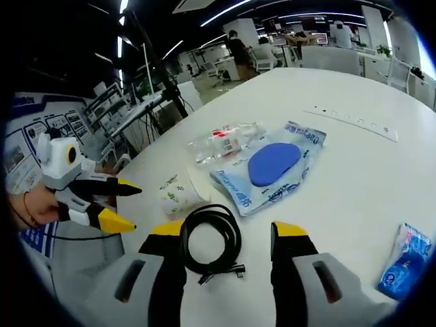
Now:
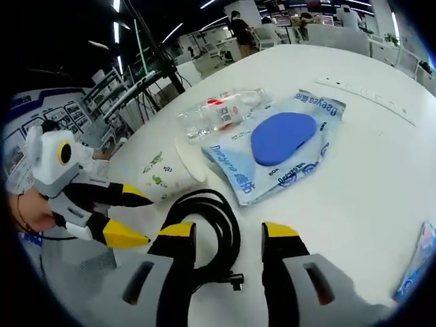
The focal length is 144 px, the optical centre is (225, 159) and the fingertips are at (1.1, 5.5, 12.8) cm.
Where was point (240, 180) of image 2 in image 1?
[240, 197]
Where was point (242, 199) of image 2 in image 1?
[242, 211]
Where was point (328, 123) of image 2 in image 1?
[310, 151]
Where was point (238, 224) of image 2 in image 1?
[240, 230]
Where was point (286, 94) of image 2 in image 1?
[278, 125]
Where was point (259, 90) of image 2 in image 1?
[255, 124]
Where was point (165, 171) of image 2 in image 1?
[178, 189]
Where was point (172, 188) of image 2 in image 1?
[182, 203]
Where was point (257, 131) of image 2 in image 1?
[253, 159]
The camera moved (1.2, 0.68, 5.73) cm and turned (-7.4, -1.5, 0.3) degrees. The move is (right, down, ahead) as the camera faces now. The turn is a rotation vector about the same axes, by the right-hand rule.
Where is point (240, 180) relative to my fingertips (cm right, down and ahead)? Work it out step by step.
In image 1: (240, 197)
Lens distortion: small
Without the rotation = (240, 197) rotated by (7.4, 1.5, -0.3) degrees = (244, 178)
Disparity in x = 244 - 240 = 4 px, too small to triangulate
Depth ≈ 16.0 cm
Right of the camera ≈ 1.6 cm
Down from the camera ≈ 2.5 cm
From the fingertips = (right, down, depth) - fingertips = (1.6, 2.5, 16.0) - (1.1, 5.5, 12.8) = (0.5, -3.0, 3.2) cm
Between the fingers? no
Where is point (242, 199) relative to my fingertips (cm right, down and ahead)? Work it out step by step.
In image 1: (242, 211)
Lens distortion: small
Without the rotation = (242, 211) rotated by (7.4, 1.5, -0.3) degrees = (245, 191)
Disparity in y = 191 - 199 = -8 px, too small to triangulate
Depth ≈ 14.0 cm
Right of the camera = (x - centre x) · depth / focal length = (242 - 225) · 14.0 / 144 = 1.7 cm
Down from the camera = (y - centre y) · depth / focal length = (199 - 159) · 14.0 / 144 = 3.9 cm
From the fingertips = (right, down, depth) - fingertips = (1.7, 3.9, 14.0) - (1.1, 5.5, 12.8) = (0.6, -1.6, 1.2) cm
Between the fingers? maybe
